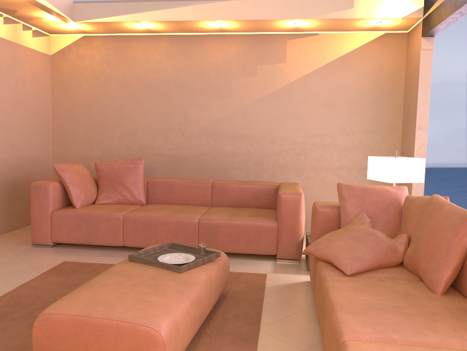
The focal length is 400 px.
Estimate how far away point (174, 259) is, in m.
2.59
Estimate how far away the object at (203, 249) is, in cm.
270.8
